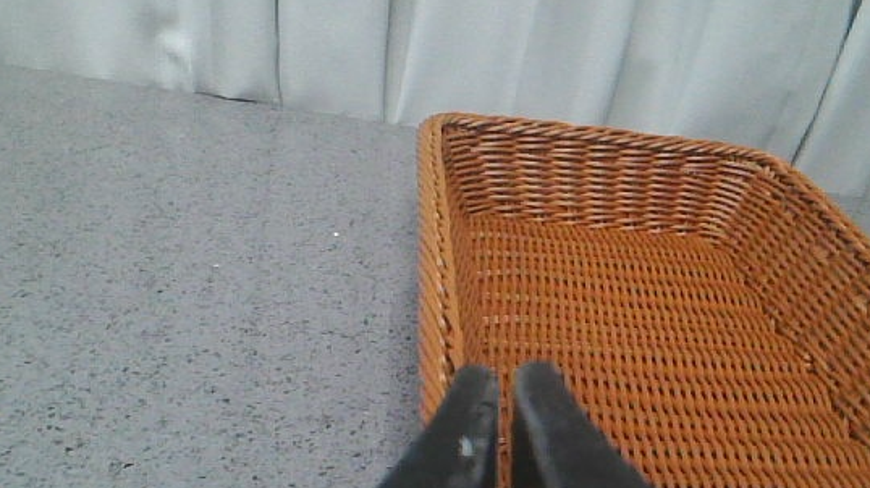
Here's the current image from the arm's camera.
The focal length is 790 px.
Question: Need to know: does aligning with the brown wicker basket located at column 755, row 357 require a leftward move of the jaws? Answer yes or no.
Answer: No

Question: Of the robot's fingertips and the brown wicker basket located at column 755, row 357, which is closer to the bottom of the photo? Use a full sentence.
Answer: The robot's fingertips are nearer the bottom of the photo than the brown wicker basket located at column 755, row 357.

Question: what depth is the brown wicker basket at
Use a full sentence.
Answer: The brown wicker basket has a depth from the camera of 408 mm.

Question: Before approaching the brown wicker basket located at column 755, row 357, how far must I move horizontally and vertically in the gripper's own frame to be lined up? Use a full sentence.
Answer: To center the brown wicker basket located at column 755, row 357 on the tool axis, the gripper moves 132 mm to the right and 131 mm down.

